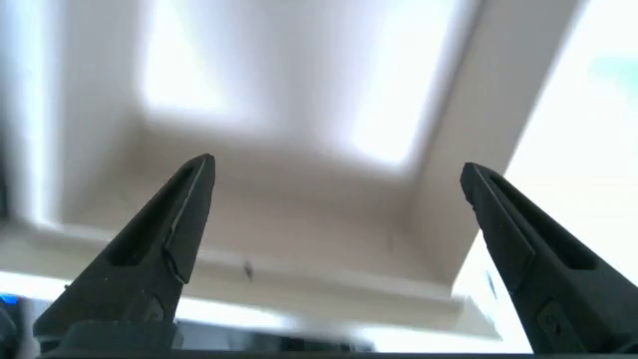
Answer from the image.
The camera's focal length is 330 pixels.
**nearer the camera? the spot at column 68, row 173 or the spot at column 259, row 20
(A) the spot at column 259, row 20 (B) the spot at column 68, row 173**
B

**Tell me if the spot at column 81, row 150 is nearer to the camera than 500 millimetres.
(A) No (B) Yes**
B

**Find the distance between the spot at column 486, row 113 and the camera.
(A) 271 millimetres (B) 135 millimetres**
A

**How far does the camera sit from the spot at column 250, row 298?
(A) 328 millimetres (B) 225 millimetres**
B

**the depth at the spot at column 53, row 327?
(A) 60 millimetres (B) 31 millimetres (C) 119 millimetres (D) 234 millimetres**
A

